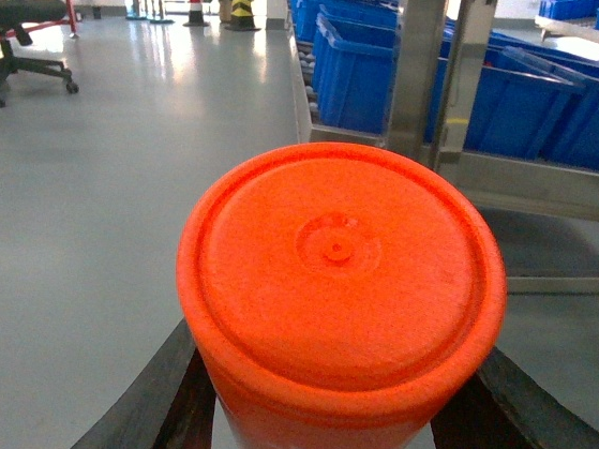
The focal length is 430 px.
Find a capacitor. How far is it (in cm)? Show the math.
Pixel: (342, 292)
Edges: (180, 302), (505, 302)
Apparent size = 505 - 180 = 325 px
Actual size ≈ 4.7 cm
Distance from the camera = focal length × actual size / apparent size = 430 × 4.7 / 325 = 6.2 cm
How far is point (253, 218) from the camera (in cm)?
6.7
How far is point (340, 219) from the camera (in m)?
0.067
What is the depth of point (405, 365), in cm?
5.9
